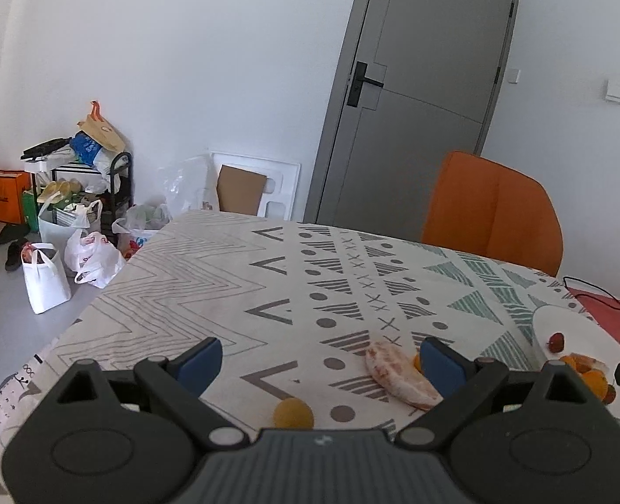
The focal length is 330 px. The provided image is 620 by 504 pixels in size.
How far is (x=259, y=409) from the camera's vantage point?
0.660ft

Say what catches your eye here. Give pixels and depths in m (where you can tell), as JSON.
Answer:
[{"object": "dull yellow fruit", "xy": [293, 413]}, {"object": "peeled pomelo segment", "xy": [398, 374], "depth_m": 0.233}, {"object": "shelf", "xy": [76, 198], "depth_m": 1.294}, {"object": "small orange", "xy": [416, 362]}]

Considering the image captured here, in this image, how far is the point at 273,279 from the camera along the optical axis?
0.347 m

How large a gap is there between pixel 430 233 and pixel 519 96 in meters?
1.197

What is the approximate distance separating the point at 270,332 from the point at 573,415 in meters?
0.243

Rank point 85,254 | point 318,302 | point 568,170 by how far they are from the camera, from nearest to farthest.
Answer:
point 318,302
point 568,170
point 85,254

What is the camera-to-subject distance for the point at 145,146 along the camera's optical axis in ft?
4.963

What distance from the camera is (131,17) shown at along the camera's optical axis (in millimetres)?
1173

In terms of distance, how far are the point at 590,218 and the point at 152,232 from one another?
1803mm

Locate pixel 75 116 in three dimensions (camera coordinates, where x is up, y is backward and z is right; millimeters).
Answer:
(779, -1378, -1338)

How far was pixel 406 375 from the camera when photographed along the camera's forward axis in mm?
236

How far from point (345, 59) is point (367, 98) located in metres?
0.226

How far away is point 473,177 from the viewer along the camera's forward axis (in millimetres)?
723

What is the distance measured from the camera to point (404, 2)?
121.2 centimetres

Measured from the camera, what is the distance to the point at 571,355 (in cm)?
29.2

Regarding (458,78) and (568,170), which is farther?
(458,78)

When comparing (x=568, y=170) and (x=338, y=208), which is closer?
(x=568, y=170)

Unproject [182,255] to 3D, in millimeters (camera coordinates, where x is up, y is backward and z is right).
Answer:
(-3, -353, -146)
